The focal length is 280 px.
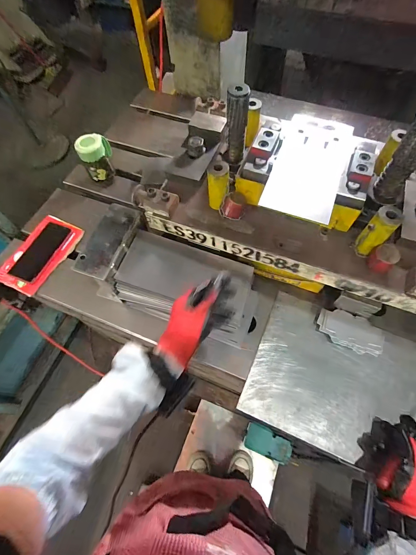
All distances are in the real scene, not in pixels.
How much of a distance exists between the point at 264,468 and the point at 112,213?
45.91 inches

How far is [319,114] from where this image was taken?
1.210m

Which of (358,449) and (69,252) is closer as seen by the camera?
(358,449)

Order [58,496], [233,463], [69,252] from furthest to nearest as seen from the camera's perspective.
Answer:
1. [233,463]
2. [69,252]
3. [58,496]

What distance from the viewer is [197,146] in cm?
61.1

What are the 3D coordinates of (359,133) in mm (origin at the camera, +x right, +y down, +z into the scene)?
(641, -612, 1147)

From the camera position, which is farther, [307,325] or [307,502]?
[307,502]

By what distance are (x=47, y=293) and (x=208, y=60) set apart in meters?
0.822

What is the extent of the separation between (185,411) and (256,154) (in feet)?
3.786

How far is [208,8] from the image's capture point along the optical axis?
0.284 metres

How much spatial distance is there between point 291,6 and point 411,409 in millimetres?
653

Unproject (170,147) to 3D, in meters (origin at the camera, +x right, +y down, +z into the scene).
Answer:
(-0.120, -0.420, 0.897)

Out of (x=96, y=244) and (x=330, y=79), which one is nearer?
(x=96, y=244)

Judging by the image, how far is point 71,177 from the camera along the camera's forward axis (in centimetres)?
80.9

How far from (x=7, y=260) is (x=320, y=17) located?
781 millimetres

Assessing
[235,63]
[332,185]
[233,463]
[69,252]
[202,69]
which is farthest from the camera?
[233,463]

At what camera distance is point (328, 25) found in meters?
0.292

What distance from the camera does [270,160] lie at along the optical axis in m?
0.521

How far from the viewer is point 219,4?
28.4 centimetres

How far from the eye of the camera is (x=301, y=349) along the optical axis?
580 mm

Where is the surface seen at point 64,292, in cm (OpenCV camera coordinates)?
(-34.2, 3.4, 68.9)

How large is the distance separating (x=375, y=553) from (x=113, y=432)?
1.213ft

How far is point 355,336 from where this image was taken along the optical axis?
0.565 meters
